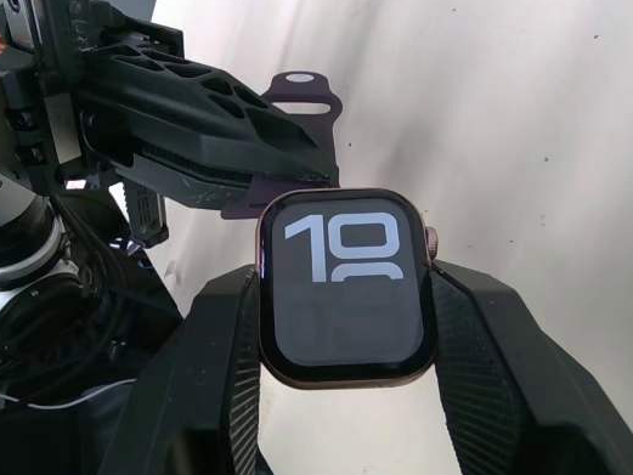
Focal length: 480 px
| distance from point (199, 94) to the thin dark purple strap near (301, 97) | 0.062 m. |
| distance from point (608, 242) to point (136, 24) | 0.152 m. |
| distance from point (96, 5) to point (295, 260) | 0.097 m. |
| distance from point (60, 51) to point (252, 202) | 0.061 m. |
| viewer distance to the thin dark purple strap near (301, 97) | 0.166 m. |
